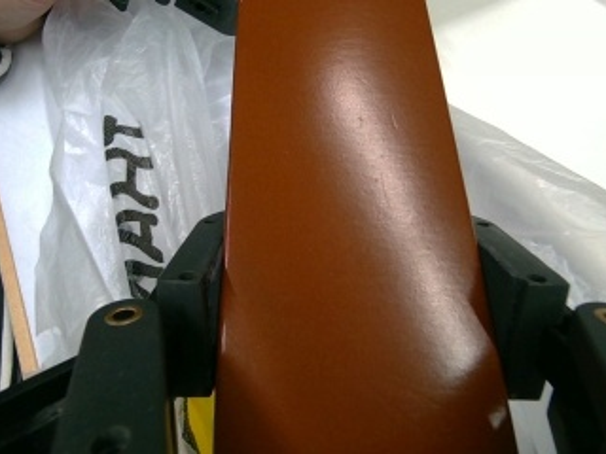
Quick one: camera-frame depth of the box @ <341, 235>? approx. 0.085 m
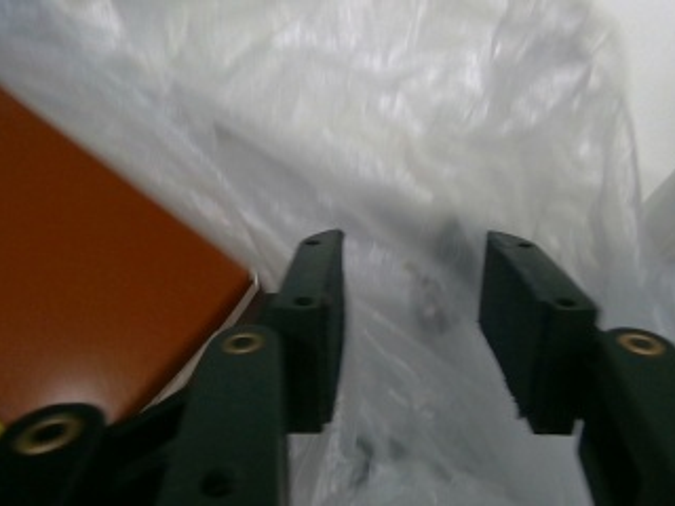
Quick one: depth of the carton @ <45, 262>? approx. 0.134 m
